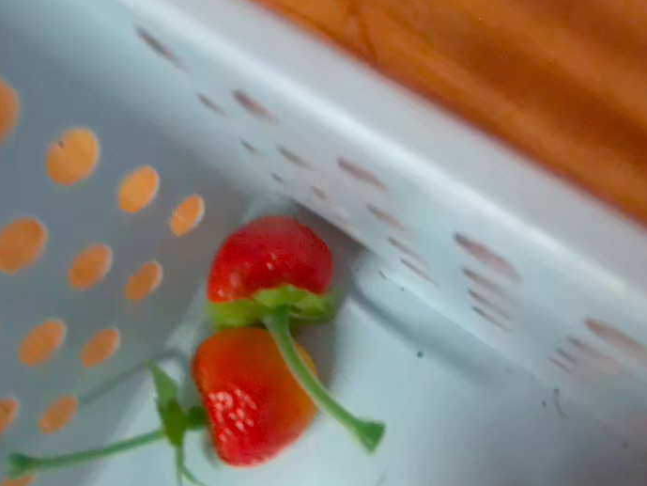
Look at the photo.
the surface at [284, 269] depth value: 5.1 inches
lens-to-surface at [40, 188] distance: 4.0 inches
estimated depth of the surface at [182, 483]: 5.6 inches
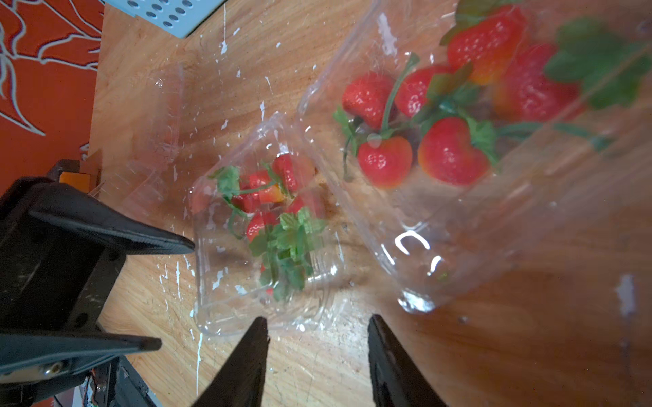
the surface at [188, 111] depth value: 10.3 inches
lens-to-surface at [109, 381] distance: 12.3 inches
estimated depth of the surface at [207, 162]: 8.9 inches
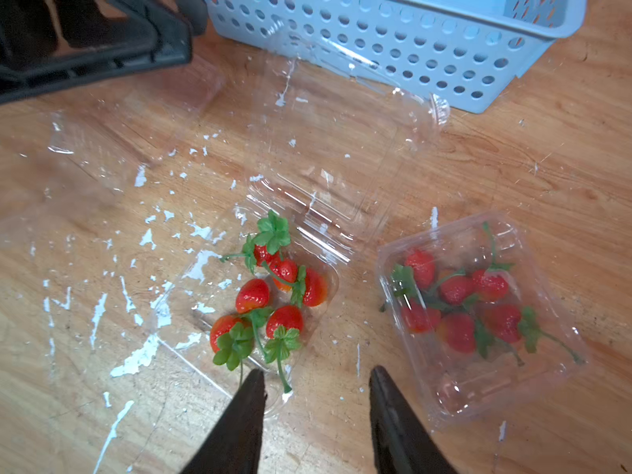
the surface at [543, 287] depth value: 8.1 inches
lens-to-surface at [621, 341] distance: 7.7 inches
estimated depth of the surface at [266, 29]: 9.8 inches
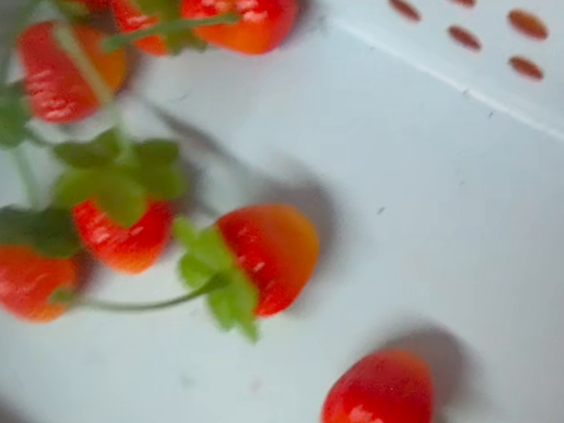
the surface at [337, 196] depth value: 6.1 inches
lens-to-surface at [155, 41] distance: 6.7 inches
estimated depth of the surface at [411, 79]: 6.0 inches
